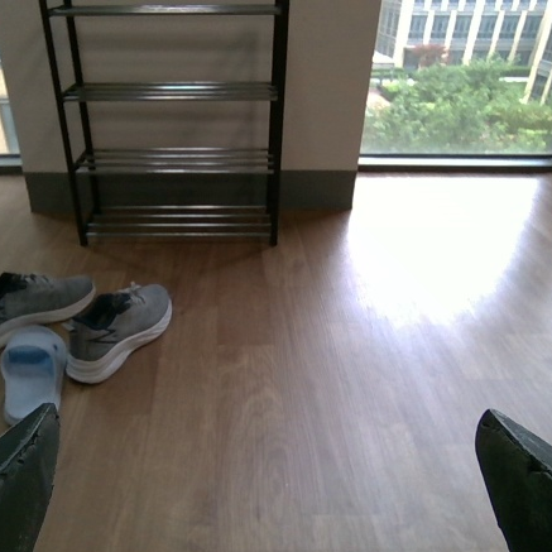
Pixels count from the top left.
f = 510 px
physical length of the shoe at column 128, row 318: 0.224 m.
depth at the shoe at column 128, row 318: 0.863 m.
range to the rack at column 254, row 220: 1.378 m.
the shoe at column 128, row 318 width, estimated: 0.103 m.
